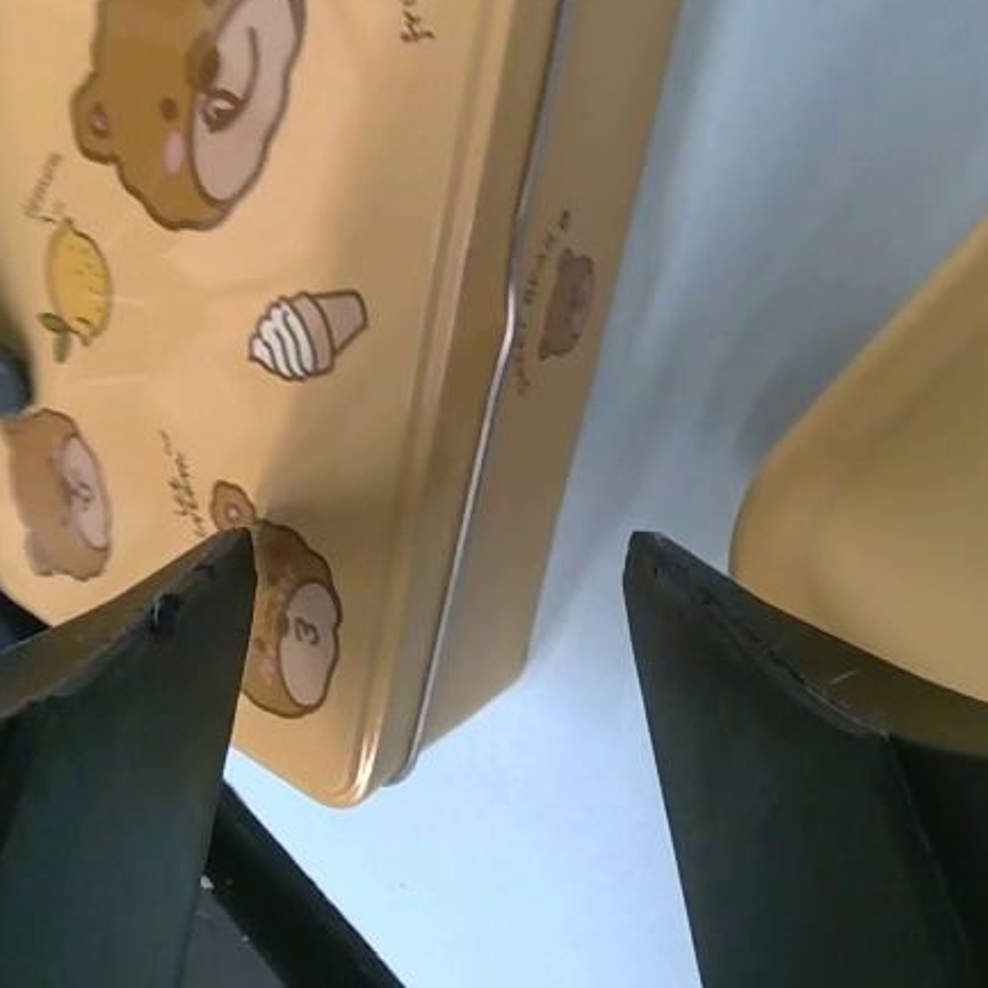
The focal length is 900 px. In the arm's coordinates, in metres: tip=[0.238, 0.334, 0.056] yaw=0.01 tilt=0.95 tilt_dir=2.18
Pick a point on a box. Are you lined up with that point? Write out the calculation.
Box: at (311, 144)
Going straight down, the gripper lands at: (438, 547)
Offset right in the picture ≈ -0.006 m
Offset up in the picture ≈ 0.064 m
Picture right, in the arm's axes = (cos(yaw), sin(yaw)) = (cos(0.01), sin(0.01)) = (1.000, 0.010)
Picture up, in the arm's axes = (-sin(yaw), cos(yaw)) = (-0.010, 1.000)
Move = offset right × picture right + offset up × picture up = -0.006 × (1.000, 0.010) + 0.064 × (-0.010, 1.000) = (-0.007, 0.064) m
Goal = tip + move = (0.238, 0.334) + (-0.007, 0.064) = (0.231, 0.398) m
Length of the move = √((-0.007)² + 0.064²) = 0.064 m
Lined up (within 0.02 m)? 0.064 ≥ 0.02, so no
